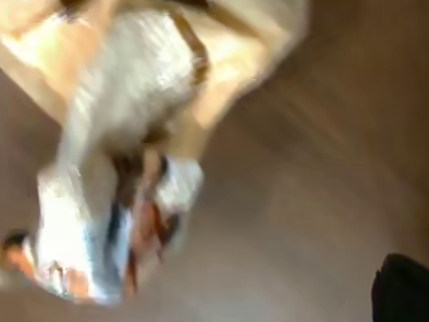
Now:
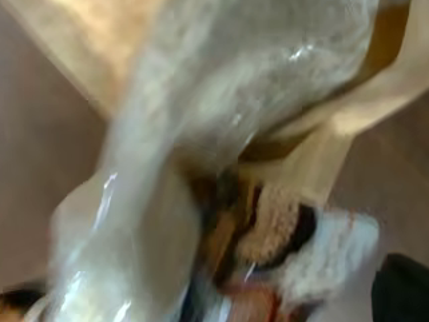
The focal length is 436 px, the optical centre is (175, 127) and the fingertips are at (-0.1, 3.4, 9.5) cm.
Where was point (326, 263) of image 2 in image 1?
[178, 188]
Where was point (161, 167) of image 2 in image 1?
[92, 146]
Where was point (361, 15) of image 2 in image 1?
[186, 64]
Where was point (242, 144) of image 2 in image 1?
[140, 134]
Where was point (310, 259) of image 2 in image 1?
[169, 186]
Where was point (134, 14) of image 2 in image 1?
[71, 68]
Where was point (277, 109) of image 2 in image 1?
[156, 113]
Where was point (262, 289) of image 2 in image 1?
[147, 204]
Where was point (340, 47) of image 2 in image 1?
[180, 80]
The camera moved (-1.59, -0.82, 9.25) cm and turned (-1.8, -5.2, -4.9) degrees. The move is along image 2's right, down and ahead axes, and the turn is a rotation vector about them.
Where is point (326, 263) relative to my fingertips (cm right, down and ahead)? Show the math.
Same point in image 1: (178, 188)
Lens distortion: small
Without the rotation = (178, 188) rotated by (1.8, 5.2, 4.9) degrees = (213, 176)
Shift in x = 213 - 326 = -113 px
Pixels from centre = 213 - 175 = 38 px
Depth = (focal length * move right - pixels from centre * move ahead) / shift = (436 * (-1.59) - 38 * 9.25) / (-113) = (-693.24 - 351.5) / (-113) = -1044.74 / (-113) = 9.2 cm
Right of the camera = (x - centre x) * depth / focal length = (326 - 175) * 9.2 / 436 = 3.2 cm
Down from the camera = (y - centre y) * depth / focal length = (263 - 127) * 9.2 / 436 = 2.9 cm
Offset = (right, down, depth) - fingertips = (3.2, 2.9, 9.2) - (-0.1, 3.4, 9.5) = (3.3, -0.5, -0.3) cm
Between the fingers? maybe
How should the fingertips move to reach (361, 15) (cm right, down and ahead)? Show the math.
Same point in image 1: (186, 64)
Lens distortion: small
Without the rotation = (186, 64) rotated by (1.8, 5.2, 4.9) degrees = (232, 52)
Shift in x = 232 - 361 = -129 px
Pixels from centre = 232 - 175 = 57 px
Depth = (focal length * move right - pixels from centre * move ahead) / shift = (436 * (-1.59) - 57 * 9.25) / (-129) = (-693.24 - 527.25) / (-129) = -1220.49 / (-129) = 9.5 cm
Right of the camera = (x - centre x) * depth / focal length = (361 - 175) * 9.5 / 436 = 4.1 cm
Down from the camera = (y - centre y) * depth / focal length = (15 - 127) * 9.5 / 436 = -2.4 cm
Offset = (right, down, depth) - fingertips = (4.1, -2.4, 9.5) - (-0.1, 3.4, 9.5) = (4.2, -5.8, 0.0) cm
Between the fingers? no
